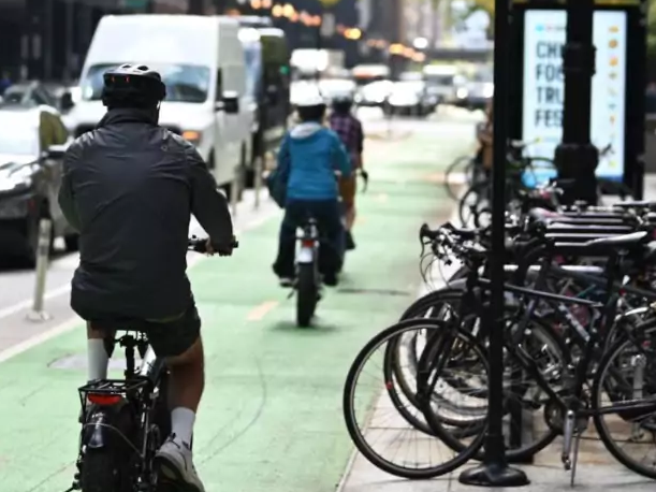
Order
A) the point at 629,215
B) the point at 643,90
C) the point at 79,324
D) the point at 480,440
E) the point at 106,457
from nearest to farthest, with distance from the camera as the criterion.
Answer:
the point at 106,457 → the point at 480,440 → the point at 629,215 → the point at 79,324 → the point at 643,90

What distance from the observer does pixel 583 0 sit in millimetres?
21098

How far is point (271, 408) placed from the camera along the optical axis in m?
15.4

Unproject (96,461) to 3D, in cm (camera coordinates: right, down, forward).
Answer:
(-86, 79, 948)

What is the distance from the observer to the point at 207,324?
21010mm

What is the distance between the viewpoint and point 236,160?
134 ft

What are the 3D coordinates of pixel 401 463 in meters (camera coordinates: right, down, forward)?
(0.35, 1.04, 12.37)

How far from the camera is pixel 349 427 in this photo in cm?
1225

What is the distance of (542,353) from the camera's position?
12.6 metres

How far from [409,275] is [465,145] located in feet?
170

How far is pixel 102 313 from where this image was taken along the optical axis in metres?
9.84

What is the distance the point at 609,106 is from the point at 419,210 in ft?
47.9

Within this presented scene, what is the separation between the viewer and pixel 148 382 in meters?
9.96

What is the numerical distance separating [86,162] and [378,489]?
104 inches

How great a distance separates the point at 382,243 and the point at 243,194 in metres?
13.0

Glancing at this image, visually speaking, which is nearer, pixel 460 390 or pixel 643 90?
pixel 460 390

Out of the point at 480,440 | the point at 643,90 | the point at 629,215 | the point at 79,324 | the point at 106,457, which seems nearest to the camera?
the point at 106,457

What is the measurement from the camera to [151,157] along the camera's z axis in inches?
393

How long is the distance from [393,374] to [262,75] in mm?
37322

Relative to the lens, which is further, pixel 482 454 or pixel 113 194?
pixel 482 454

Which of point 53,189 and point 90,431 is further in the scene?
point 53,189

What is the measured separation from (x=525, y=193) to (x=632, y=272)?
446cm

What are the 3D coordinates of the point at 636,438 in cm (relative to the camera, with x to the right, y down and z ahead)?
(146, 92, 1226)
